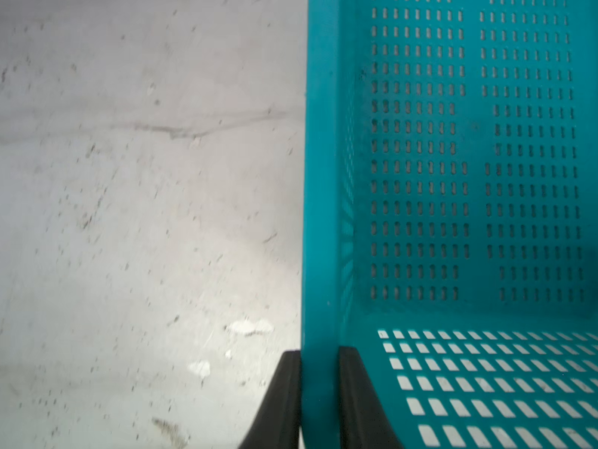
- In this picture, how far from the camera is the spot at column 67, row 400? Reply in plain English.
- It's 20.2 centimeters away.
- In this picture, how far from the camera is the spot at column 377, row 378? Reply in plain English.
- It's 11.0 centimeters away.
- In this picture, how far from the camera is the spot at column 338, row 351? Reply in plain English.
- It's 7.7 centimeters away.
